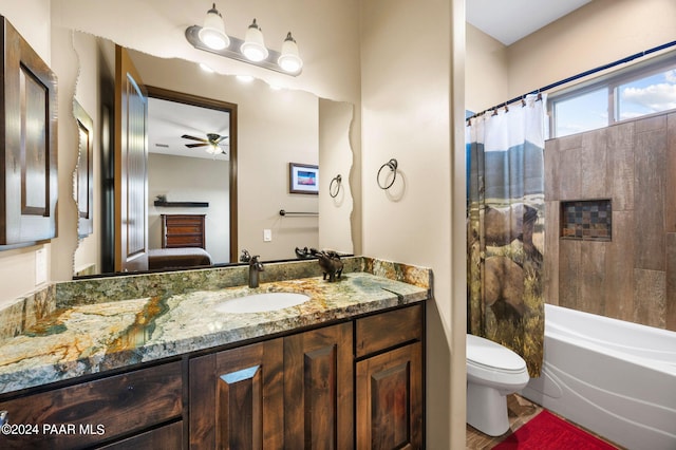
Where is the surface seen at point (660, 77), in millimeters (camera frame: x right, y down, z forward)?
(2392, -1092, 2006)

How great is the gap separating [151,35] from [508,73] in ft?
10.2

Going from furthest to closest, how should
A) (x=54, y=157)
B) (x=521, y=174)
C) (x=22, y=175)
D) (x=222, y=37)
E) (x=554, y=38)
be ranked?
(x=554, y=38) → (x=521, y=174) → (x=222, y=37) → (x=54, y=157) → (x=22, y=175)

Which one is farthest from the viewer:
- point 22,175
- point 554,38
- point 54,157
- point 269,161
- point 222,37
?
point 554,38

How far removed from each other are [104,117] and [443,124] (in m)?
1.48

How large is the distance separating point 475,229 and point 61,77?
2513 millimetres

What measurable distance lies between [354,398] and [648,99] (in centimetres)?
297

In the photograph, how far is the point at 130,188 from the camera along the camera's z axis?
46.7 inches

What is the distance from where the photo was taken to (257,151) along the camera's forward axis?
1500 millimetres

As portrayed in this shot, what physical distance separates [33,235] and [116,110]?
0.61 meters

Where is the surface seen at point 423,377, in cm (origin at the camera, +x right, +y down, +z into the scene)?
(42, 75, 132)

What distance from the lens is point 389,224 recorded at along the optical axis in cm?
158

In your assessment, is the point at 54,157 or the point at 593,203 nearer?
the point at 54,157

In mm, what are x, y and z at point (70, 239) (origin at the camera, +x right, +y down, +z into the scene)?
(-1041, 55, 1052)

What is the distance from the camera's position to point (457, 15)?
124 cm

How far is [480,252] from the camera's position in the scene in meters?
2.15

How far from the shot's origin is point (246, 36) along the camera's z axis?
1324mm

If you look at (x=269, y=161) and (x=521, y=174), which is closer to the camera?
(x=269, y=161)

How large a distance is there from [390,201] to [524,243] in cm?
113

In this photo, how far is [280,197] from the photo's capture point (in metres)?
1.58

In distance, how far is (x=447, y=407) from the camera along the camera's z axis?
1.27m

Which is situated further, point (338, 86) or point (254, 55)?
point (338, 86)

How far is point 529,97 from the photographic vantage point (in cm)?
193
